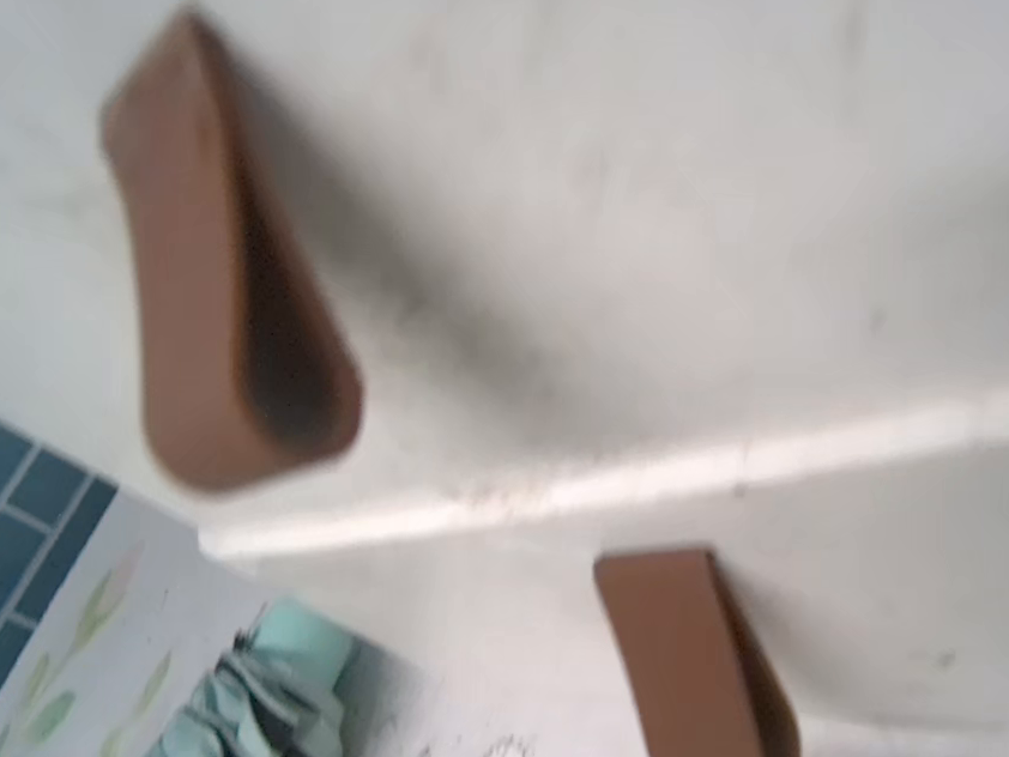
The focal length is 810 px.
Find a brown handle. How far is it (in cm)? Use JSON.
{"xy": [246, 365], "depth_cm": 6.2}
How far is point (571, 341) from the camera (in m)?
0.079
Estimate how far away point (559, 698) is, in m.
0.198
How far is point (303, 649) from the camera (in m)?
0.235
